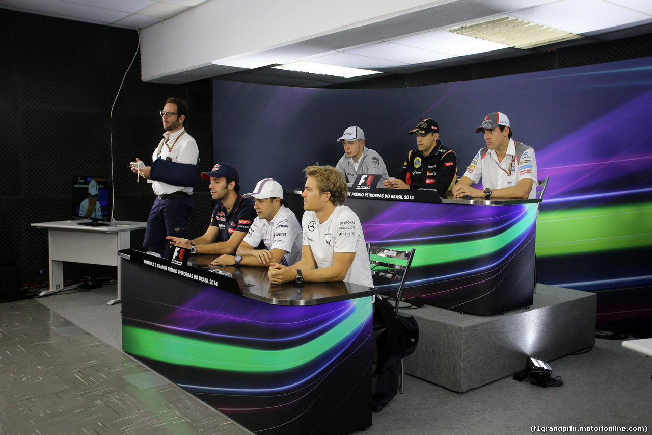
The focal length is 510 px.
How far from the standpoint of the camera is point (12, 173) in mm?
5449

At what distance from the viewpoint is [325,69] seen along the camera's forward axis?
6598 mm

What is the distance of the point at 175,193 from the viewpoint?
4.46m

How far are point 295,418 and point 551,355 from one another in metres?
2.18

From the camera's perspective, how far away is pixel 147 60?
6004 millimetres

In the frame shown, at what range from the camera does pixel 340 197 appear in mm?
2787

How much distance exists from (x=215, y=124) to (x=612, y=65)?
13.1 ft

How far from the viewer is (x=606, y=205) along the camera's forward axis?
4488 mm

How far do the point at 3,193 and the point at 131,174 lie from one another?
1.35 metres

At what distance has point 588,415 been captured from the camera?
2.75m

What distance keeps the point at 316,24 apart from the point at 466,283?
2225 millimetres

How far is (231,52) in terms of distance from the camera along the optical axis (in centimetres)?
476

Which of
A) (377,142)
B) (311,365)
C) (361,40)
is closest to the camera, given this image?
(311,365)

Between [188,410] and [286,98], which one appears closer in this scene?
[188,410]

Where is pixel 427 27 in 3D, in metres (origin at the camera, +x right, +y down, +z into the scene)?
(0.72, -1.34, 3.58)

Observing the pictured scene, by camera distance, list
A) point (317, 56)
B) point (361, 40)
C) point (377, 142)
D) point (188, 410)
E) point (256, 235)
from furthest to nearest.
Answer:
point (377, 142)
point (317, 56)
point (361, 40)
point (256, 235)
point (188, 410)

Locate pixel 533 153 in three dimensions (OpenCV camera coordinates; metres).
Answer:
(1.45, -0.44, 3.54)

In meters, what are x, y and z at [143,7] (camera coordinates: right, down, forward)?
(-1.85, -2.12, 5.14)

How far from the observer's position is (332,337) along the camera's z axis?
2355 millimetres

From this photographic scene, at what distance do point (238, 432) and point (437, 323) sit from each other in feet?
4.53

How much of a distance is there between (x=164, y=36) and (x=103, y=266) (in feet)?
9.08

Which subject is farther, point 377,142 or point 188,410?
point 377,142
